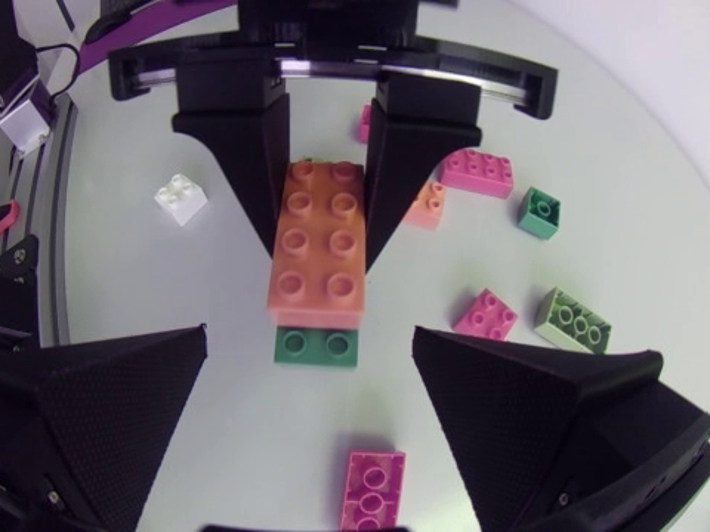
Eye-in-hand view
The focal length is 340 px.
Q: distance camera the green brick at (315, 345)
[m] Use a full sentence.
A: Measured from the camera, the green brick at (315, 345) is 0.120 m away.
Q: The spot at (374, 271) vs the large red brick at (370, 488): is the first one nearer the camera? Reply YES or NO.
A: NO
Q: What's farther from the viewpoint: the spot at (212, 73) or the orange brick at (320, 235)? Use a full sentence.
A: As for the spot at (212, 73) and the orange brick at (320, 235), the farther away is the orange brick at (320, 235).
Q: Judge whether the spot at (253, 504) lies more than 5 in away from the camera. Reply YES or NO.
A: YES
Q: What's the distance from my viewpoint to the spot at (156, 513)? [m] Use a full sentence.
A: The distance from the camera to the spot at (156, 513) is 0.152 m.
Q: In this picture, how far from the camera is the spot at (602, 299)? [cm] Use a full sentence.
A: The spot at (602, 299) lies at roughly 23.3 cm from the camera.
